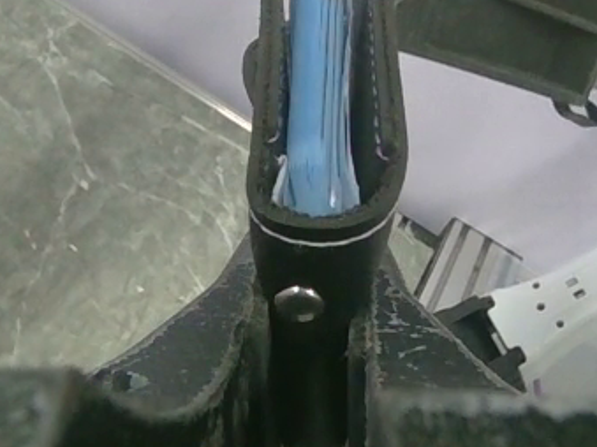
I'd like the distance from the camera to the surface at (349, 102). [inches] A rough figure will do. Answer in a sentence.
The distance between the lens and the surface at (349, 102) is 4 inches.
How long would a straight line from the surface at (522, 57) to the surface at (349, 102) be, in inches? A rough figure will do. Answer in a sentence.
The distance separating the surface at (522, 57) and the surface at (349, 102) is roughly 5 inches.
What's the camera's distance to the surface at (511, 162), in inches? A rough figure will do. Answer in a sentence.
The range from the camera to the surface at (511, 162) is 32 inches.
